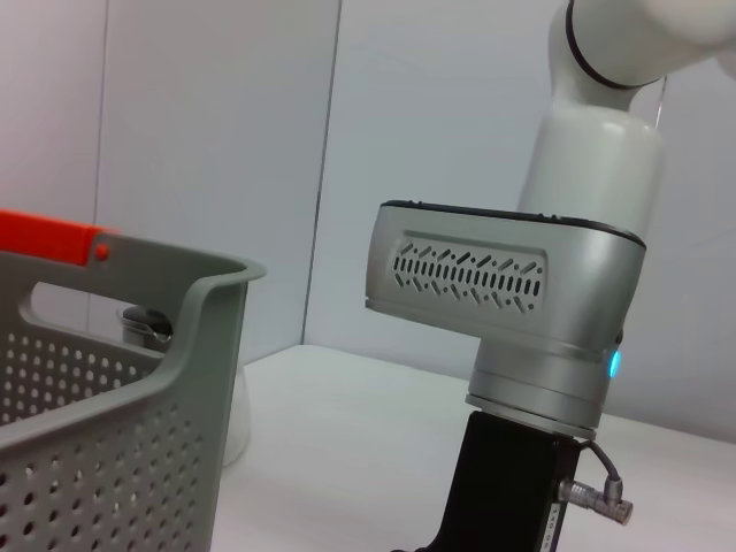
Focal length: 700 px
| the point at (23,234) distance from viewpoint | 16.3 inches |
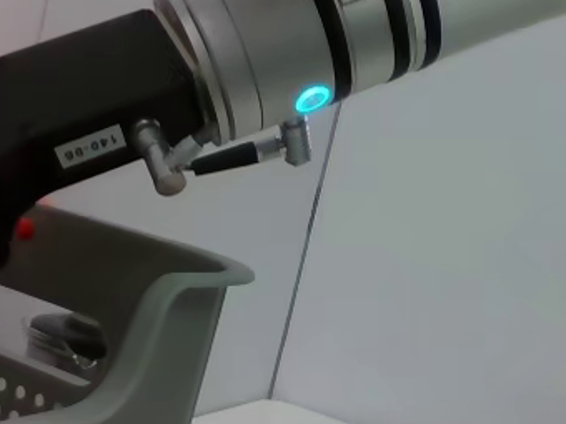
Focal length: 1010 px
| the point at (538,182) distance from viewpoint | 33.5 inches |
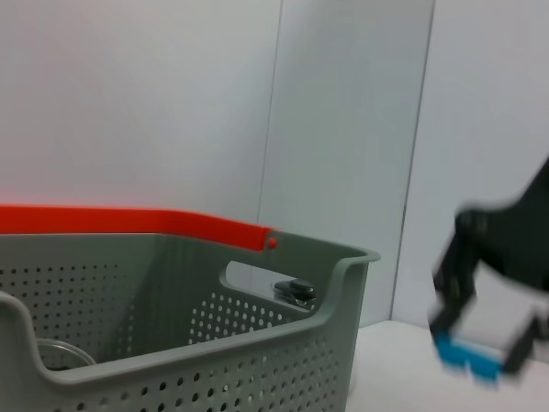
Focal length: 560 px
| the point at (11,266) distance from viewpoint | 17.6 inches |
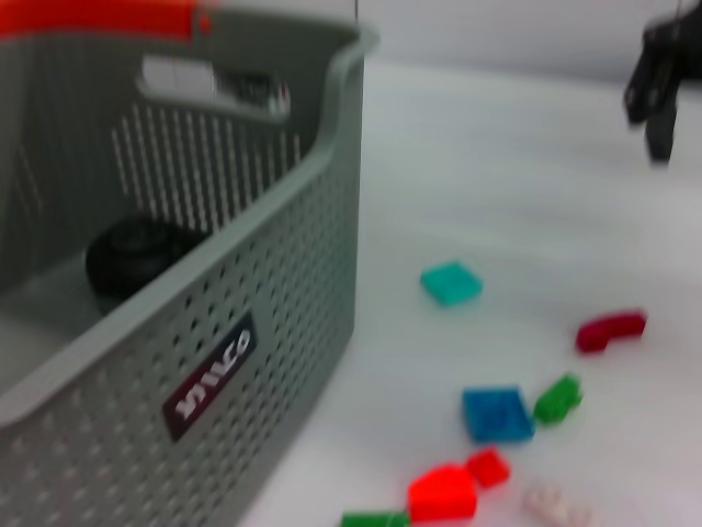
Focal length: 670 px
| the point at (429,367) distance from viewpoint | 15.9 inches |
